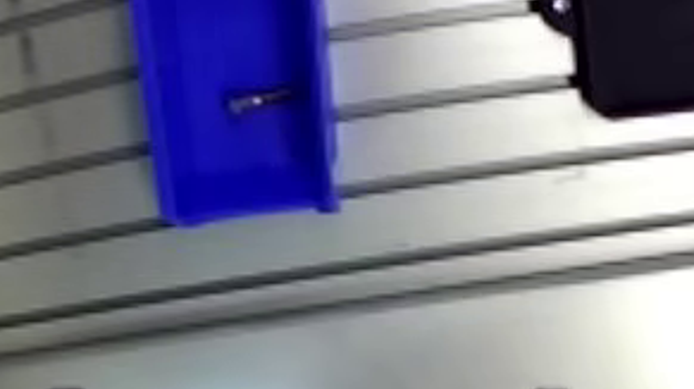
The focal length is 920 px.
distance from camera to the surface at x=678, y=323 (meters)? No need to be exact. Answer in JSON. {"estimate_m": 0.58}
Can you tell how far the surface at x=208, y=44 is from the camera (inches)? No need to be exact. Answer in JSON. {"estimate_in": 22}
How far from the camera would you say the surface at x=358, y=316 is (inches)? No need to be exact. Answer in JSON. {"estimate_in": 23}
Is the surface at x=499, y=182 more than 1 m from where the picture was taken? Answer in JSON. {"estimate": false}
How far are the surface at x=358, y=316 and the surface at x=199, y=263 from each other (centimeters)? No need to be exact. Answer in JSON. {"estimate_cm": 11}
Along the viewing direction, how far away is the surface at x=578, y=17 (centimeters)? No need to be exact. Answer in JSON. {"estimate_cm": 54}
